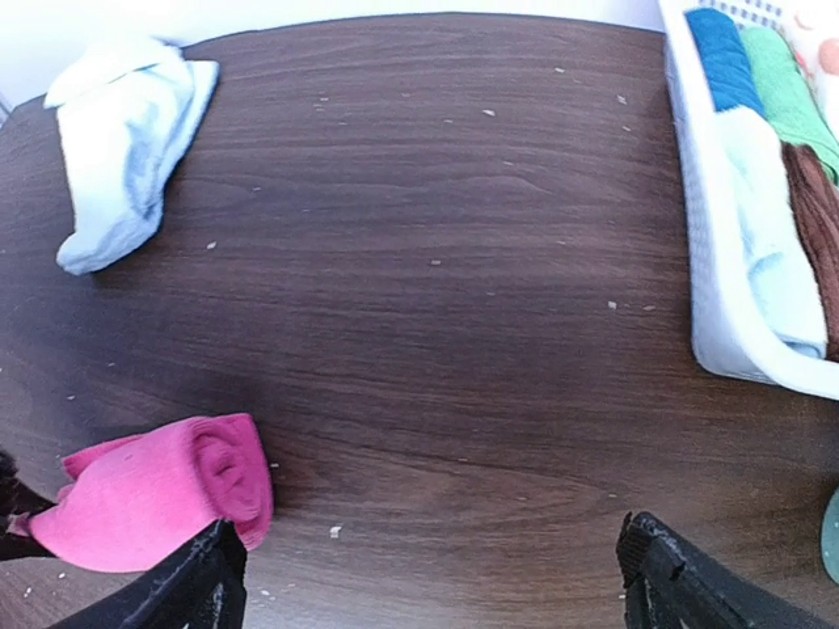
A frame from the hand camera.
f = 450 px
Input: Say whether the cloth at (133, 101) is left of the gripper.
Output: Yes
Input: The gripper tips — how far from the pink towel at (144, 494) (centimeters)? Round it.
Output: I'd put it at 14 cm.
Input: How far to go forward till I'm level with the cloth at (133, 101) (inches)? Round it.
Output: Looks like 12 in.
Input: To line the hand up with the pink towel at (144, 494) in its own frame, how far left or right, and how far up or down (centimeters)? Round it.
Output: The gripper should go 12 cm left and 5 cm down.
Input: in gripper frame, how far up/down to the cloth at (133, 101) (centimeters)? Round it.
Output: The up/down offset of the cloth at (133, 101) from the tool axis, in the gripper frame, is 14 cm up.
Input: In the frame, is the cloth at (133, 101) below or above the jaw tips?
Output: In the frame, the cloth at (133, 101) is above the jaw tips.
